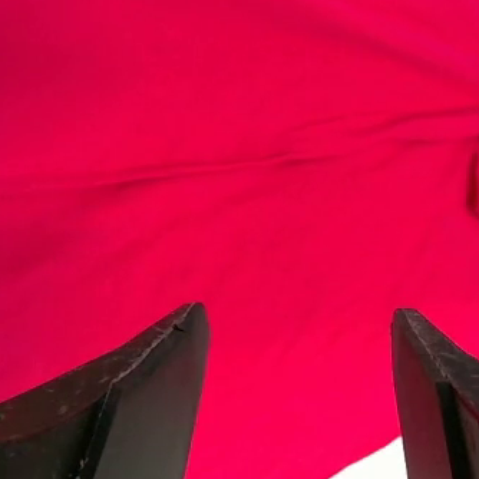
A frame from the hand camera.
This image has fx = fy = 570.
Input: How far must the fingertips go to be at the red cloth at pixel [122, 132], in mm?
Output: 153
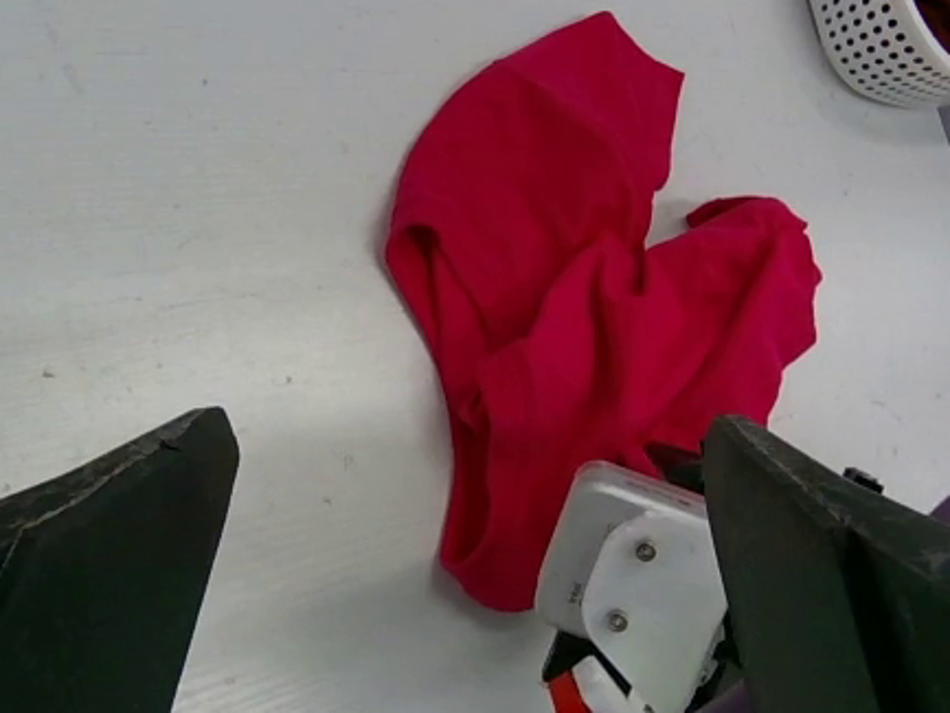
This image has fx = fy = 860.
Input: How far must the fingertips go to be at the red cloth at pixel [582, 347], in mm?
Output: 271
